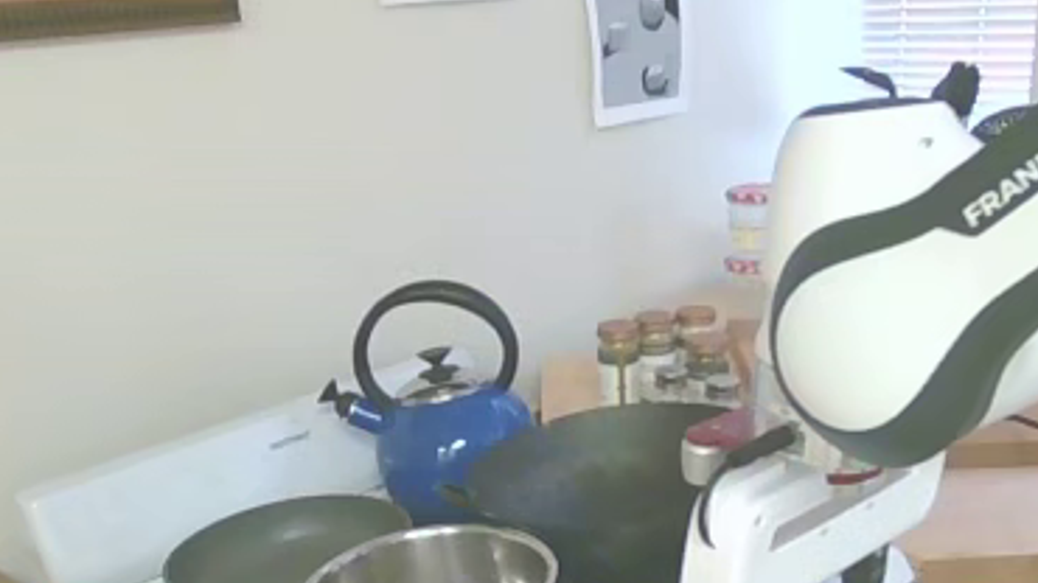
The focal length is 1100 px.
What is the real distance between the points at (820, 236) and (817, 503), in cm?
18.7
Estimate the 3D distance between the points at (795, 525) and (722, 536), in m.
0.050
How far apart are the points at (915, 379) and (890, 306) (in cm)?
2.8
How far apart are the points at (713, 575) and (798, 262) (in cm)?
18.0
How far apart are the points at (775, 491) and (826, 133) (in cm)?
17.3
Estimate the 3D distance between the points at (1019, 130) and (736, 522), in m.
0.234
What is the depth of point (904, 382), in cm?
40.9
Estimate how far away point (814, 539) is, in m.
0.587
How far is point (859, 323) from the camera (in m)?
0.413
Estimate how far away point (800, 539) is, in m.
0.578
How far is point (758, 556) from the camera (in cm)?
55.5
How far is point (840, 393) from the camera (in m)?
0.426
